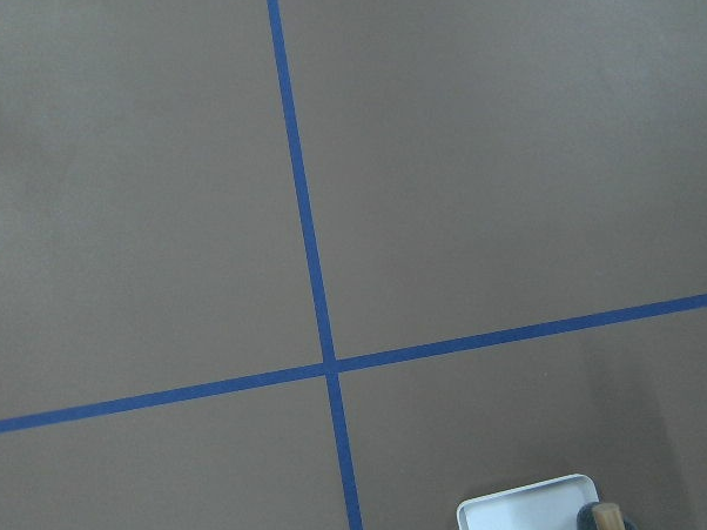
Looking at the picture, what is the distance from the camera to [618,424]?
16.40 inches

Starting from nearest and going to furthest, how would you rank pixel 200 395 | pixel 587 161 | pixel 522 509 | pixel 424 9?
pixel 522 509
pixel 200 395
pixel 587 161
pixel 424 9

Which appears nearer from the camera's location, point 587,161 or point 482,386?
point 482,386

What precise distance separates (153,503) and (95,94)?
35.3 cm

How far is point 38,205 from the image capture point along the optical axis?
18.67 inches

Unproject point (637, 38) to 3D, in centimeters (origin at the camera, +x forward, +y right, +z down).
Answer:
(48.7, 25.4, -20.3)

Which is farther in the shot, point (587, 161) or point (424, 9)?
point (424, 9)

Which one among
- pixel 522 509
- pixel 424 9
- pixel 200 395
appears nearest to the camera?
pixel 522 509

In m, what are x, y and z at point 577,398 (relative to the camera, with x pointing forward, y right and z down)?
(0.422, 0.174, 0.104)

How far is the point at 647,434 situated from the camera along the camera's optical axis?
0.414 m

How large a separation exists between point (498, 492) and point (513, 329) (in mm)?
125

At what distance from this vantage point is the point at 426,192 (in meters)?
0.463

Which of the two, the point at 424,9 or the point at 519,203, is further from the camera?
the point at 424,9

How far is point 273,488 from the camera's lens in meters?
0.416

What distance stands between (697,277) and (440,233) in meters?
0.210

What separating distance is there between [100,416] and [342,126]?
1.019 ft

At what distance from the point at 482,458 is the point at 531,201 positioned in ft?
0.697

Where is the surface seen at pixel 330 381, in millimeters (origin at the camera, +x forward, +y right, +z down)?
(432, -18, 92)

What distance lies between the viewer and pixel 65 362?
1.455 feet

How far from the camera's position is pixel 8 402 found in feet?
1.437

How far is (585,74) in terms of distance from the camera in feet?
1.580

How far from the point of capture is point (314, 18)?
50.3 cm

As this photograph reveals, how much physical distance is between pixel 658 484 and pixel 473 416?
0.478 ft
